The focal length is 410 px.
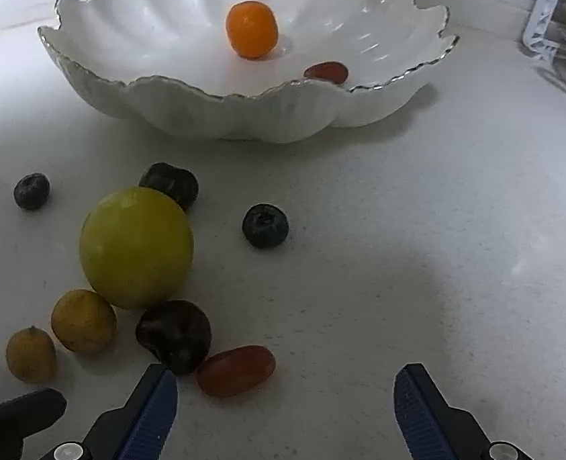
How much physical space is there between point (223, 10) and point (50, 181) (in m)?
0.23

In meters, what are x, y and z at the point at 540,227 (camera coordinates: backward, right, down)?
(-0.222, 0.160, -0.004)

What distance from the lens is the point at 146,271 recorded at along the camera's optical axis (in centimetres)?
14.6

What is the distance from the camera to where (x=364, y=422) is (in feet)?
0.48

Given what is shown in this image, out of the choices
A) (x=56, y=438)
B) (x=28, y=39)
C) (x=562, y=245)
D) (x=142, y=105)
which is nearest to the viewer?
(x=56, y=438)

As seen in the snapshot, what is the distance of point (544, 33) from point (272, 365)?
47.7cm

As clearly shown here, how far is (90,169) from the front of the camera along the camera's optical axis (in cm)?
22.6

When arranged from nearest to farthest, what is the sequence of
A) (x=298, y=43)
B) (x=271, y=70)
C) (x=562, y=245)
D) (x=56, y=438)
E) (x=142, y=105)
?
(x=56, y=438), (x=142, y=105), (x=562, y=245), (x=271, y=70), (x=298, y=43)

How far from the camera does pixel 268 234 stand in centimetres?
18.9

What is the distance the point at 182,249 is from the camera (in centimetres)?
15.5

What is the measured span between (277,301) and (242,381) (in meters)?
0.04

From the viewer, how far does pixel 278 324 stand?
172 mm

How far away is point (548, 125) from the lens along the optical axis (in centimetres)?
30.6

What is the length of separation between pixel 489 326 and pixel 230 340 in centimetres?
12.1

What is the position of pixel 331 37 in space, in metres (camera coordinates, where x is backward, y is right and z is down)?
(-0.329, 0.041, -0.167)

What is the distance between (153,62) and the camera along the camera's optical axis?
296mm

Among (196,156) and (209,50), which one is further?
(209,50)

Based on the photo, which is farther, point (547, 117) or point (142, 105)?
point (547, 117)

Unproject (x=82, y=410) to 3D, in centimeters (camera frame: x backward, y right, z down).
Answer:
(-13.9, -8.0, 7.0)

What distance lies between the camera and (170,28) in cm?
32.7

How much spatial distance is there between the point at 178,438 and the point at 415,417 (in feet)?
0.30

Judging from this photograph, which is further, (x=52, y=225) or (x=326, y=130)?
(x=326, y=130)
